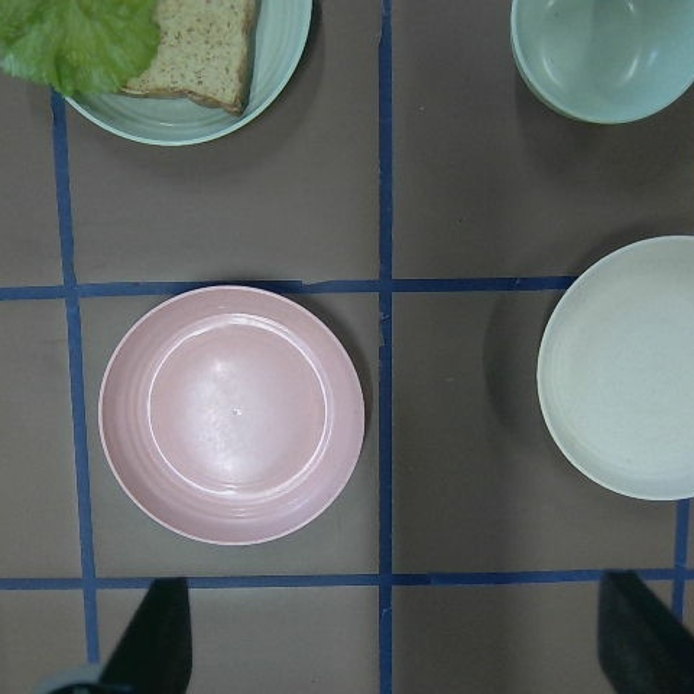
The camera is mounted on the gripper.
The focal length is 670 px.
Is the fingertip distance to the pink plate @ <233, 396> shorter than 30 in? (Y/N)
Y

